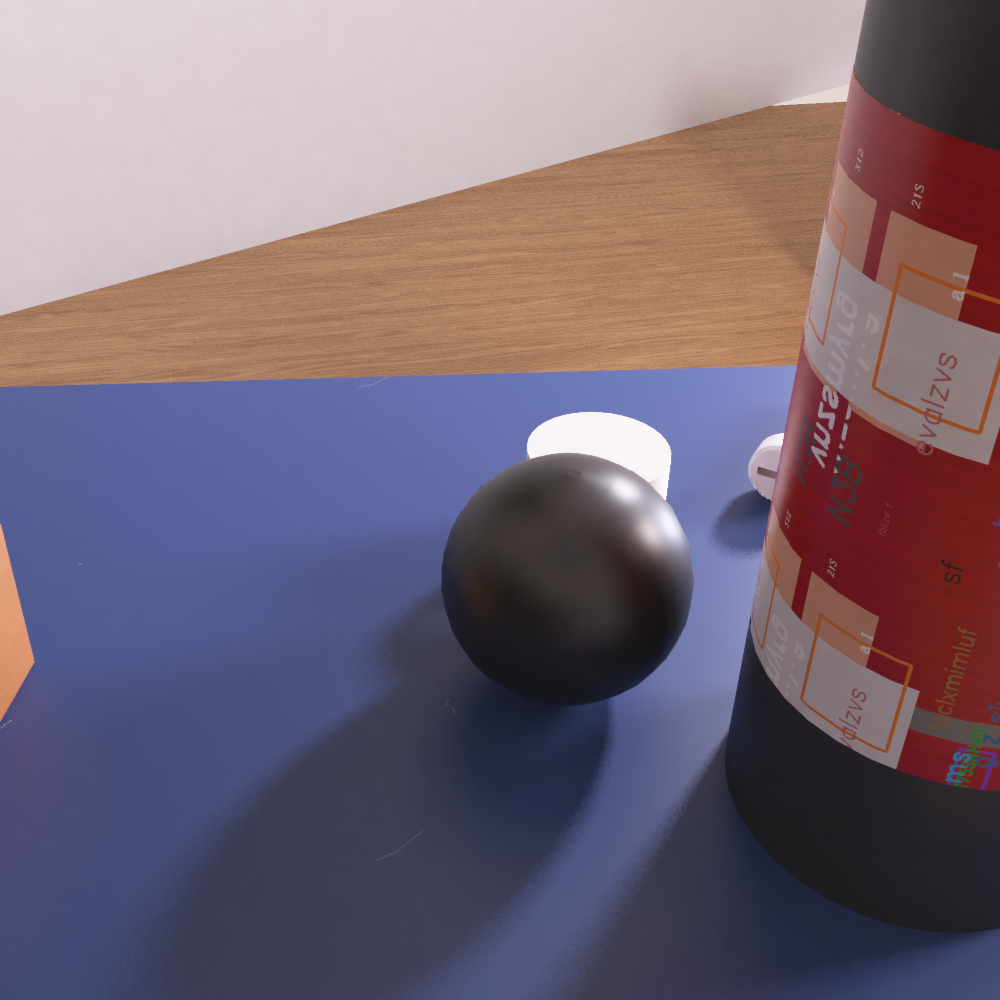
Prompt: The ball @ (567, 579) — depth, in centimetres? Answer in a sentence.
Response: That's 25.5 centimeters.

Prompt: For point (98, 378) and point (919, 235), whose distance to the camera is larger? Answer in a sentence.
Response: Point (98, 378) is the farther one.

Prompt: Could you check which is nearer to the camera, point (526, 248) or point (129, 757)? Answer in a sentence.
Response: Point (129, 757) is closest.

